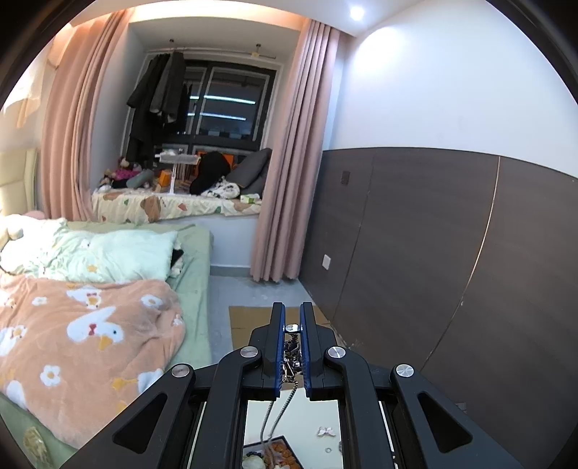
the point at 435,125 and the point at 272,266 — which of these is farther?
the point at 272,266

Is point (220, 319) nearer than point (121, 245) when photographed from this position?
No

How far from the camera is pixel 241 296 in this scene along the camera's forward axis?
5.400ft

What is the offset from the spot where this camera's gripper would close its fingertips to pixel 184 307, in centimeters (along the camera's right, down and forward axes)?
(-37.4, 16.7, 57.4)

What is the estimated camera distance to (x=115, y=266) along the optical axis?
660 millimetres

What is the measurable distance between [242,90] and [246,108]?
0.846ft

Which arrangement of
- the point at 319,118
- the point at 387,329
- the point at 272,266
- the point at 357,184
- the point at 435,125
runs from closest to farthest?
the point at 435,125
the point at 387,329
the point at 357,184
the point at 319,118
the point at 272,266

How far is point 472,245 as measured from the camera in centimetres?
59.5

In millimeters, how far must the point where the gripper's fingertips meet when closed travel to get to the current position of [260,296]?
1612

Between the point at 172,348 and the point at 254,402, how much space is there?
26.1 cm

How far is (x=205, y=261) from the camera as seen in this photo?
1096 mm

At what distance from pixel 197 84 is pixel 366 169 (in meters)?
2.259

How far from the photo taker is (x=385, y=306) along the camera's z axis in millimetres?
1012

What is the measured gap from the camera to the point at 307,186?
167.9 centimetres

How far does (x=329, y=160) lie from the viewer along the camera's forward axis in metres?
1.620

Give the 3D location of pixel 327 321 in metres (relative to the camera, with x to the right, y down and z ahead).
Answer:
(0.260, 0.503, 1.500)

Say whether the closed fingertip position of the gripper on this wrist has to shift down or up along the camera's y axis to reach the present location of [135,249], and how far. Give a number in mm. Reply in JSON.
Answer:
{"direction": "up", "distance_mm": 38}

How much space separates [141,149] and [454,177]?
2339mm

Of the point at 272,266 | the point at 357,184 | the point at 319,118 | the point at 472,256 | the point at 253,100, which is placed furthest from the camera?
the point at 253,100

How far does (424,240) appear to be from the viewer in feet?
2.687

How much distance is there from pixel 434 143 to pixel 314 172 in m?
1.021

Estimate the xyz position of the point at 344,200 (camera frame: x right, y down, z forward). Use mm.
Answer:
(353, -337, 1424)

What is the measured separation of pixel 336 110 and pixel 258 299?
1.664 metres

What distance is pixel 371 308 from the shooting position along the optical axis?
3.645 ft

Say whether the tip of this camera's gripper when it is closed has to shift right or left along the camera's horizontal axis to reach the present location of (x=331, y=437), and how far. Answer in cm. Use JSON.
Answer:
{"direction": "right", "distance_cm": 8.8}

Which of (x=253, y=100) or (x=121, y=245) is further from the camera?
(x=253, y=100)

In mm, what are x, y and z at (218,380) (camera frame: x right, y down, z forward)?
(-25, 44, 64)
